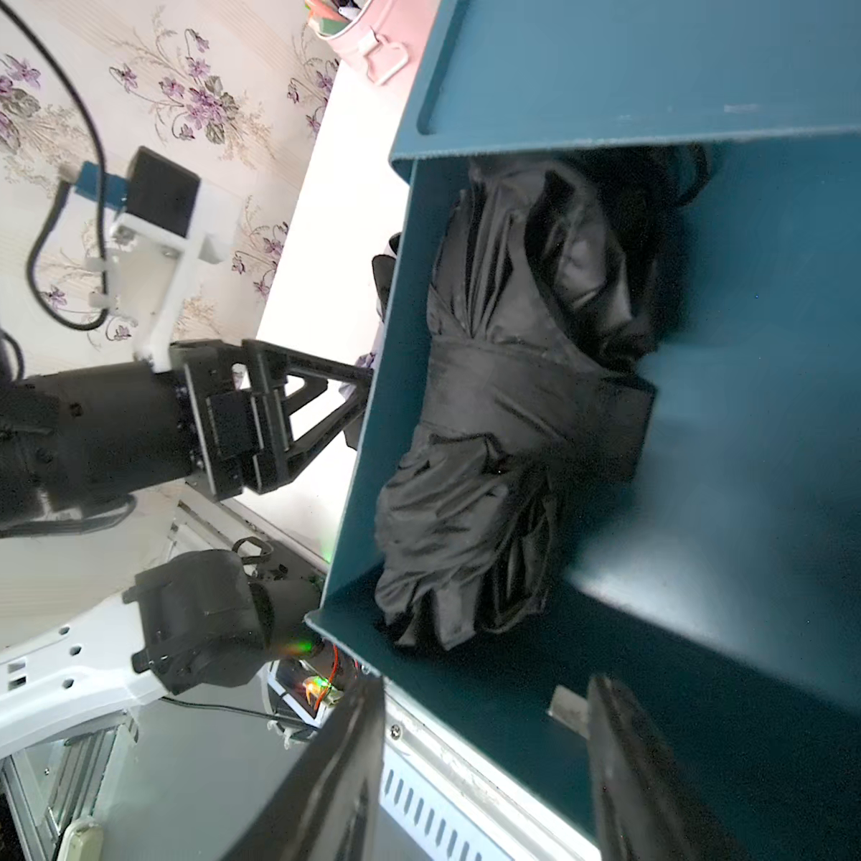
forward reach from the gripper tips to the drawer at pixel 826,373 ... 0.065 meters.
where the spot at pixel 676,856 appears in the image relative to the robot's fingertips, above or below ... Below.
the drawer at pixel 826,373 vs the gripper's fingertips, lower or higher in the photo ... Higher.
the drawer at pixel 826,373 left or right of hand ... Right.
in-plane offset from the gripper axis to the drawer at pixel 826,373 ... 0.097 meters right / 0.040 meters up.
